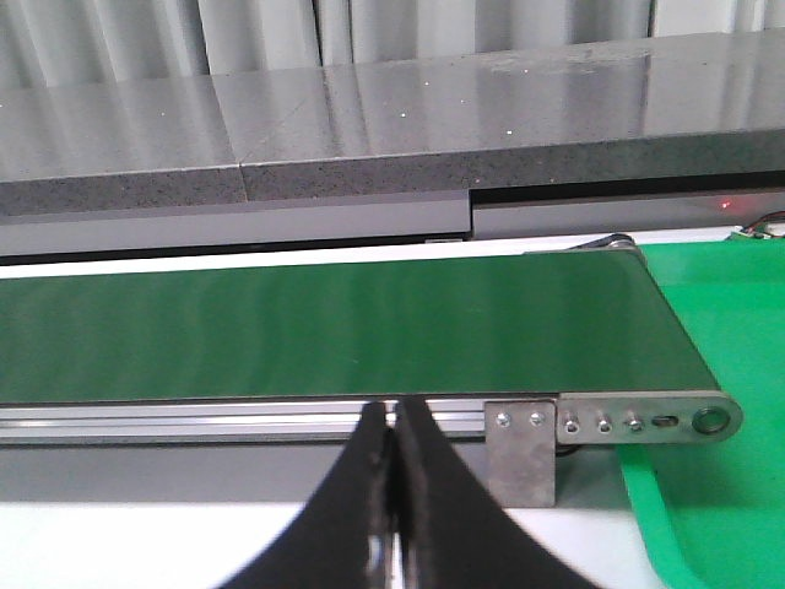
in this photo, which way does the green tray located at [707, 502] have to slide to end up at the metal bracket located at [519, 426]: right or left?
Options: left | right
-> left
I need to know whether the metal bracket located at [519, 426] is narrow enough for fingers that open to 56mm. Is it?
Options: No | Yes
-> Yes
